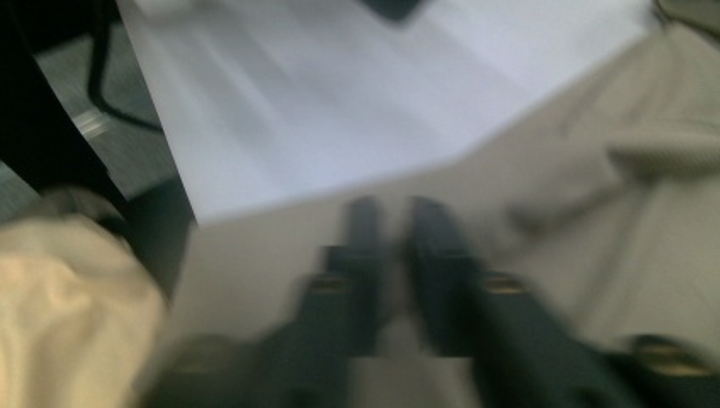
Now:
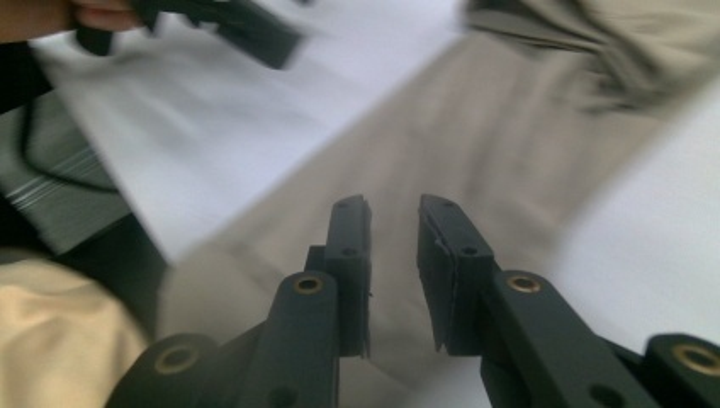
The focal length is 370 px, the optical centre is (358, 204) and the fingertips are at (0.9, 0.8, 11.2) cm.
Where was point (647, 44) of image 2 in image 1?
out of view
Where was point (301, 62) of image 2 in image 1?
[420, 24]
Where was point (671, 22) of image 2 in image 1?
out of view
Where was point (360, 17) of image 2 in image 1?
out of view
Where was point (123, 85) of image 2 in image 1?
[194, 37]
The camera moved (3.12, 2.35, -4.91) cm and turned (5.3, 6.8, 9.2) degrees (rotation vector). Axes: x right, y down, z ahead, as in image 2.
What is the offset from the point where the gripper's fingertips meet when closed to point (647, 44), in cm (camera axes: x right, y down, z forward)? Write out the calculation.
Match in image 1: out of view, so can't triangulate
Estimated depth ≈ 18.5 cm
Right of the camera ≈ 14.6 cm
Down from the camera ≈ -8.1 cm
From the fingertips = (right, down, depth) − fingertips = (14.6, -8.1, 18.5) − (0.9, 0.8, 11.2) = (13.7, -8.9, 7.3) cm
Would the fingertips close on that exact spot? no
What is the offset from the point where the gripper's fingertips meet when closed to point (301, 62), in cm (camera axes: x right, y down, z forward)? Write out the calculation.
Match in image 1: (420, 24)
Lens distortion: small
Without the rotation = (420, 24) rotated by (-5.3, -6.8, -9.2) degrees = (349, 62)
Shift in x = 349 − 301 = 48 px
Pixels from centre = 349 − 358 = -9 px
Depth = (focal length × move right − pixels from centre × move ahead) / shift = (370 × 3.12 − (-9) × (-4.91)) / 48 = (1154.4 − 44.19) / 48 = 1110.21 / 48 = 23.1 cm
Right of the camera = (x − centre x) × depth / focal length = (301 − 358) × 23.1 / 370 = -3.6 cm
Down from the camera = (y − centre y) × depth / focal length = (62 − 204) × 23.1 / 370 = -8.9 cm
From the fingertips = (right, down, depth) − fingertips = (-3.6, -8.9, 23.1) − (0.9, 0.8, 11.2) = (-4.5, -9.7, 11.9) cm
Would the fingertips close on that exact spot? no
